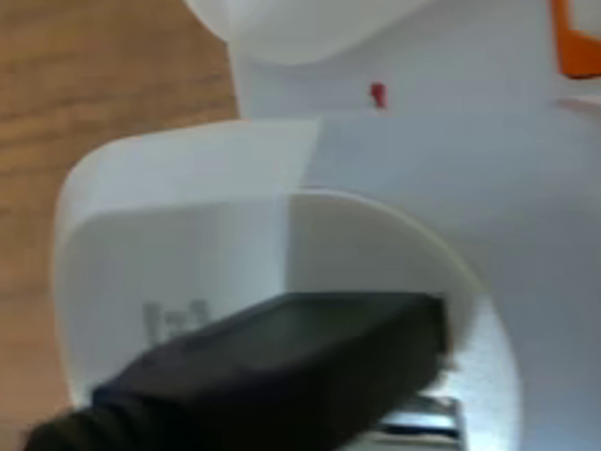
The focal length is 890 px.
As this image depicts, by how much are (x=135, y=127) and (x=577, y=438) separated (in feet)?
0.34

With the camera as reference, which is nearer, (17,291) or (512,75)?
(512,75)

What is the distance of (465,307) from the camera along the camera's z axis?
0.08 meters

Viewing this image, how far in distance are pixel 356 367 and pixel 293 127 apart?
0.03m

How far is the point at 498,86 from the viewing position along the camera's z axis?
106 millimetres

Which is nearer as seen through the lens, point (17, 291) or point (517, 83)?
point (517, 83)

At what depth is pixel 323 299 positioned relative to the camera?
8.0cm

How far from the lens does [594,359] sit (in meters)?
0.08

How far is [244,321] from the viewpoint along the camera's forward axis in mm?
74

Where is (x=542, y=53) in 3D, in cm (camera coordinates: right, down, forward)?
(2.6, -1.9, 10.3)

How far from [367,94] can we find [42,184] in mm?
87

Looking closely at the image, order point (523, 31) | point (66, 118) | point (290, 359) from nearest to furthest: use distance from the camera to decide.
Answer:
point (290, 359)
point (523, 31)
point (66, 118)

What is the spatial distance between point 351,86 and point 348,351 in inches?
2.12

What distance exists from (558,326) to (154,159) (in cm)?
4.4

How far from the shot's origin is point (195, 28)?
15.2 centimetres

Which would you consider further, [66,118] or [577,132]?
[66,118]

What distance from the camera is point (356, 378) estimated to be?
6.6 cm

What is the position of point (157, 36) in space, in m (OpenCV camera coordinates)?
(-0.026, -0.034, 0.156)

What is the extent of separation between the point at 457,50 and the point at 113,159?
42 mm

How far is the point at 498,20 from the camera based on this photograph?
10.3 cm

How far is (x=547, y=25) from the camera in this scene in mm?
102

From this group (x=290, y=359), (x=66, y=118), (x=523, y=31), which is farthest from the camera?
(x=66, y=118)

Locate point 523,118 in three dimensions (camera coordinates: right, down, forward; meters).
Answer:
(0.020, -0.010, 0.085)
